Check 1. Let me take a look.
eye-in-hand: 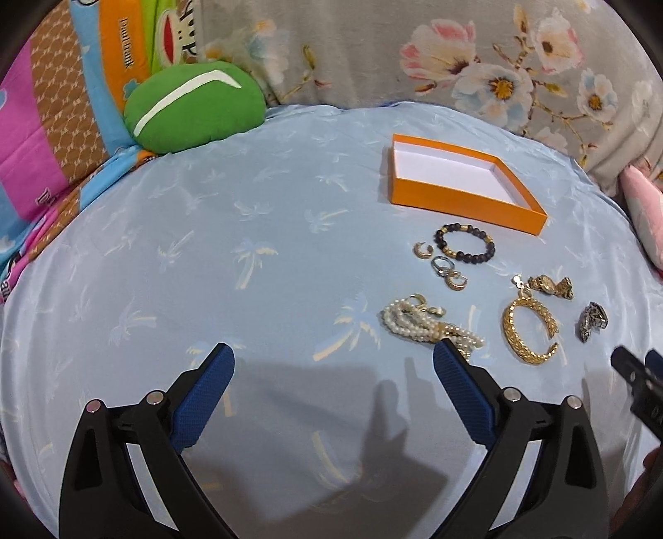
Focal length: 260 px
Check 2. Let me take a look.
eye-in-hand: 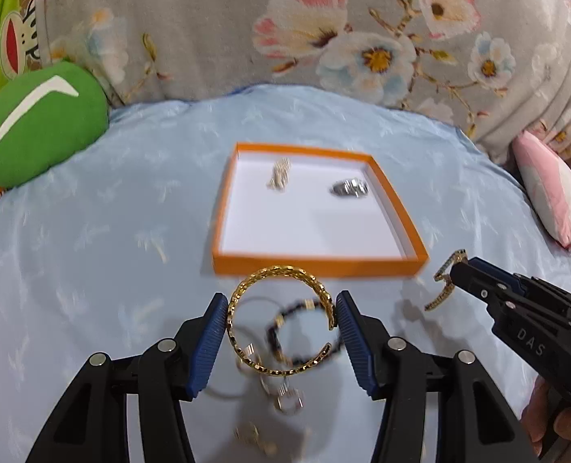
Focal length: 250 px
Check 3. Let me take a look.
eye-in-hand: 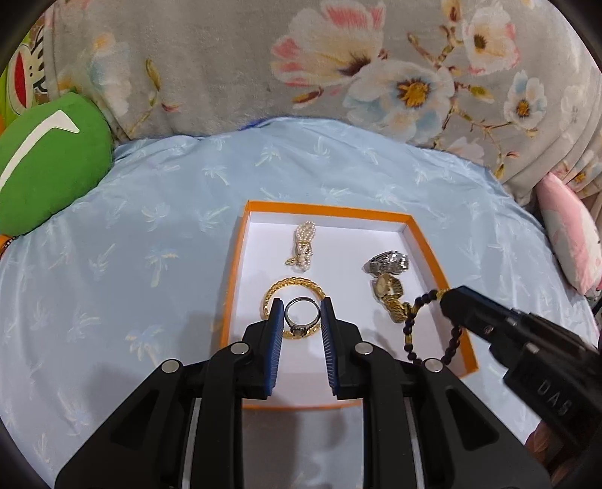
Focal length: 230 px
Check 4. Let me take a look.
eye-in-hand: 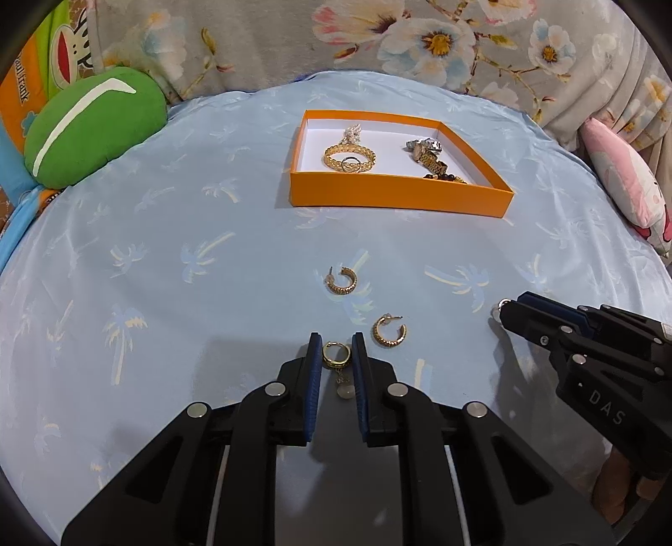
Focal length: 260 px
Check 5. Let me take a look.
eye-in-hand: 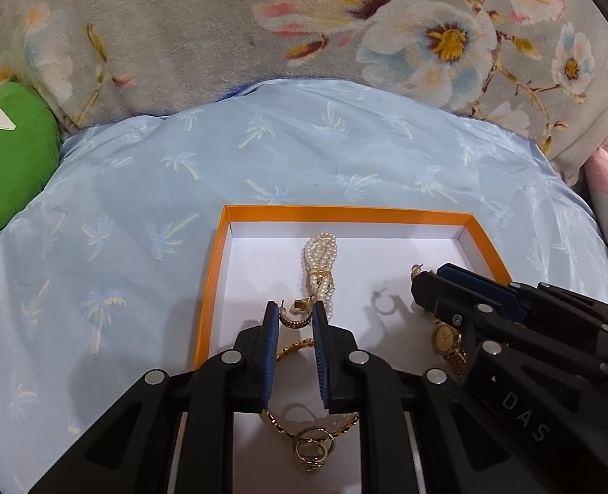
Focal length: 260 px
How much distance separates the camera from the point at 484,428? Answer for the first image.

The camera is separated from the point at 484,428 by 2.3 in.

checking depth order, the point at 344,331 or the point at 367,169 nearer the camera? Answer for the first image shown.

In the depth comparison of the point at 344,331 and the point at 367,169, the closer one is the point at 344,331.

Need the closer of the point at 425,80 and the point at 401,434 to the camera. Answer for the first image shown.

In the depth comparison of the point at 425,80 and the point at 401,434, the closer one is the point at 401,434.

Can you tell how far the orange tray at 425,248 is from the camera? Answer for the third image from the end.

Along the camera's viewing axis, the orange tray at 425,248 is 9.6 in out.

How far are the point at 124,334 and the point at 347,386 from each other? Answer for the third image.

The Euclidean distance from the point at 124,334 to the point at 347,386 measures 7.8 in.

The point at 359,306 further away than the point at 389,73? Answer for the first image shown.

Nope

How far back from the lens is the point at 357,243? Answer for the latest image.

In camera coordinates, the point at 357,243 has a depth of 7.7 in.

